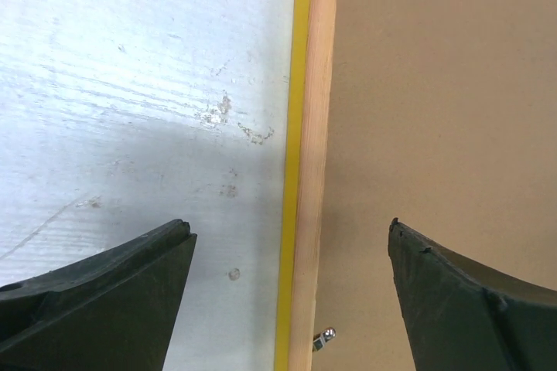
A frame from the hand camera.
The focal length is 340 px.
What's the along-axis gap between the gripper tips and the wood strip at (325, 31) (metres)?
Still 0.085 m.

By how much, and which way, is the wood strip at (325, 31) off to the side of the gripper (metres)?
I'd say 0.017 m right.

